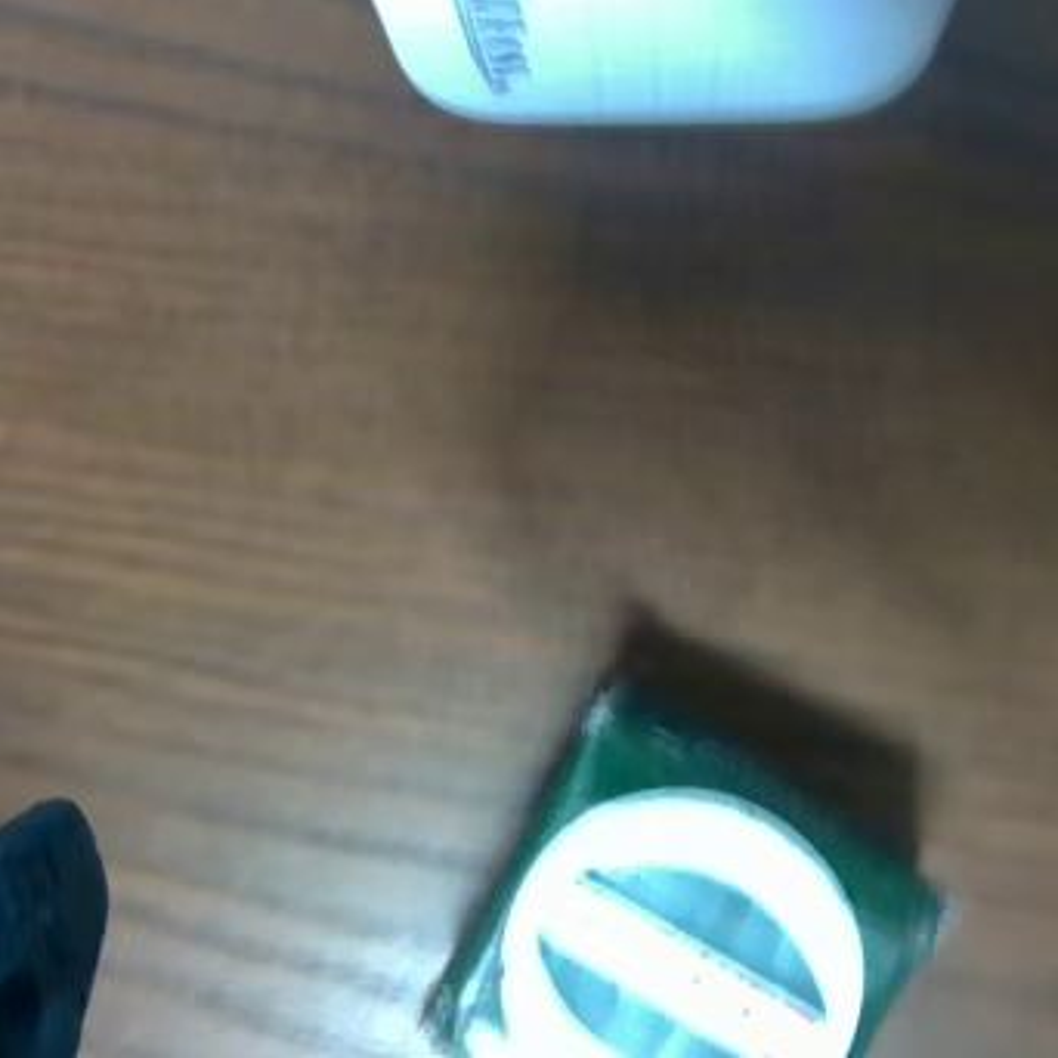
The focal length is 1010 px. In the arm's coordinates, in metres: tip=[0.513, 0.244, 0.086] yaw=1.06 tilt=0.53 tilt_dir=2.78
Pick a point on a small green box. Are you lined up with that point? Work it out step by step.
Small green box: at (703, 929)
Spot straight below the gripper: (618, 754)
Error right in the picture ≈ 0.014 m
Error up in the picture ≈ -0.027 m
Picture right, in the arm's axes = (cos(yaw), sin(yaw)) = (cos(1.06), sin(1.06)) = (0.489, 0.872)
Picture up, in the arm's axes = (-sin(yaw), cos(yaw)) = (-0.872, 0.489)
Move = error right * picture right + error up * picture up = 0.014 * (0.489, 0.872) + (-0.027) * (-0.872, 0.489) = (0.030, -0.001) m
Target = tip + move = (0.513, 0.244) + (0.030, -0.001) = (0.543, 0.243) m
Distance to move = sqrt(0.030^2 + (-0.001)^2) = 0.030 m
Lined up (within 0.02 m)? 0.030 >= 0.02, so no
